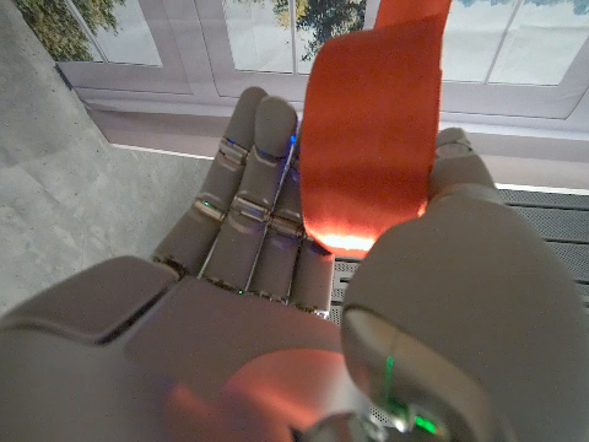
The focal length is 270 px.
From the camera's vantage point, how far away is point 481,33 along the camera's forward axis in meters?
0.427

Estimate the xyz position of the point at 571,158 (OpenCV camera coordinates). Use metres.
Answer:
(0.585, -0.120, 0.557)

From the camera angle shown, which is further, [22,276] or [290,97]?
[22,276]

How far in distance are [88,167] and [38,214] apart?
17.7 cm

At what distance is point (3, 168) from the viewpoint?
599mm

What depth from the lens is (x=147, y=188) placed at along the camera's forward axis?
3.426ft

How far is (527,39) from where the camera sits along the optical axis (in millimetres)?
421

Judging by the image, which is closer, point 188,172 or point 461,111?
point 461,111

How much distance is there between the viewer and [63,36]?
0.560 m

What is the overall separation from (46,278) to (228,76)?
2.089ft

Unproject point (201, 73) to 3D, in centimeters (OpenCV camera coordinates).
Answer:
(-18.3, -27.1, 56.2)

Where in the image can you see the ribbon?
(373, 136)

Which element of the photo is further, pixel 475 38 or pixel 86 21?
pixel 86 21

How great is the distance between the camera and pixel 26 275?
65.1 centimetres

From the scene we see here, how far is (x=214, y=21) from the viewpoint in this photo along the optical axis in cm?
49.0

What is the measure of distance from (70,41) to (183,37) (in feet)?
0.785

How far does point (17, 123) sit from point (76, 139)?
0.452 feet

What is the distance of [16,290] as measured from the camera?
2.080ft
